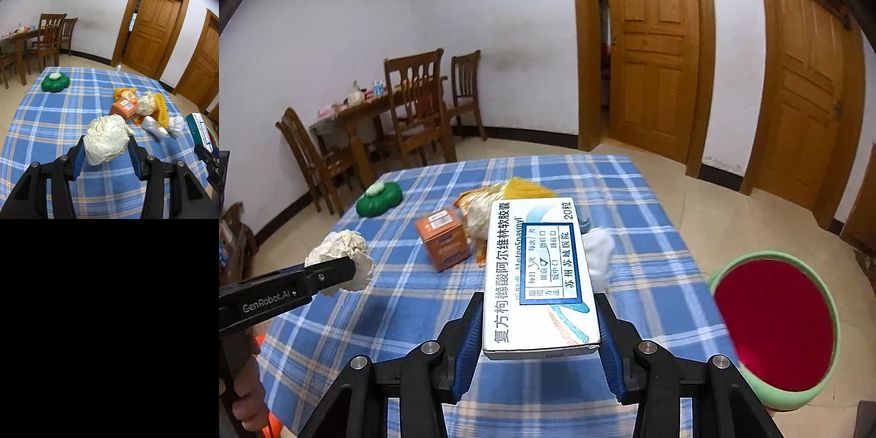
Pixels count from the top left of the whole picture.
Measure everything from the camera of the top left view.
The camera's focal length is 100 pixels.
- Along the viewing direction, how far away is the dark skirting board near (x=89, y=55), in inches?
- 75.9 inches
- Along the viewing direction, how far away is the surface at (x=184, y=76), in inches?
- 57.5 inches
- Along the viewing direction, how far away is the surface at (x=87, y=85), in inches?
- 13.1 inches
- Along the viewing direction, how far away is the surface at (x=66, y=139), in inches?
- 7.5 inches
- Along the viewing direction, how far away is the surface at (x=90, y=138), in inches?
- 4.0 inches
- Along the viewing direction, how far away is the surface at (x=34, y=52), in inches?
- 36.5 inches
